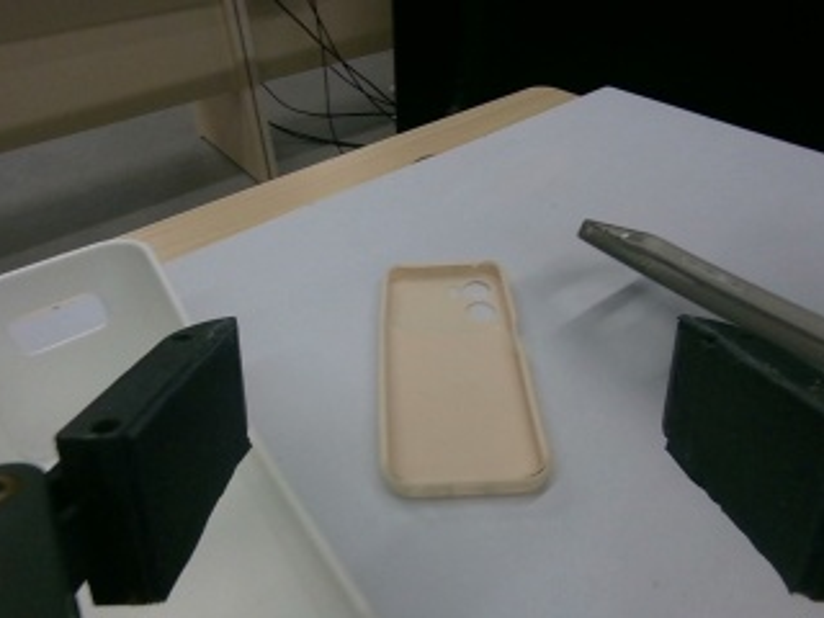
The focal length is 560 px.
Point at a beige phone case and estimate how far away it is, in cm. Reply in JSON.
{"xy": [462, 436], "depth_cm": 29.0}
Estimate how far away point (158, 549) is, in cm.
6.9
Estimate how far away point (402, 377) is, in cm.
32.1
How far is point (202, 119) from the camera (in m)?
2.039
